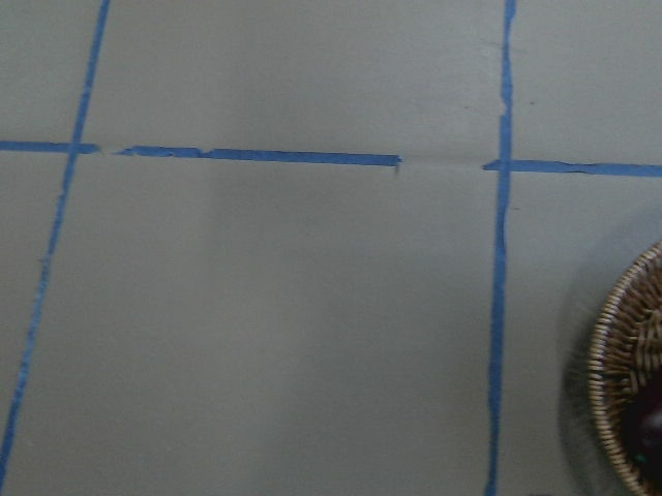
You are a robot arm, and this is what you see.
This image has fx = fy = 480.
Give me the range from the camera to the spot at pixel [2, 51]. Measure in cm. 45.9
How far apart are the spot at pixel [138, 35] and the spot at pixel [101, 158] in real space, point to point (cm)? 12.3
Estimate depth: the spot at pixel [550, 123]. Measure in cm. 39.8
What is the depth value of the spot at pixel [138, 35] (cm)? 44.7
Could you estimate how far the spot at pixel [399, 49] is from the camera (cm)? 42.1
How far into the scene is the spot at pixel [101, 158], counting from the camera (cm)? 43.0
Check whether the distance from the camera to the spot at pixel [512, 88] is below 60 centimeters. Answer yes or no. yes
Now find how far the spot at pixel [399, 49] is from the spot at pixel [550, 123]. Measure in cm. 14.4
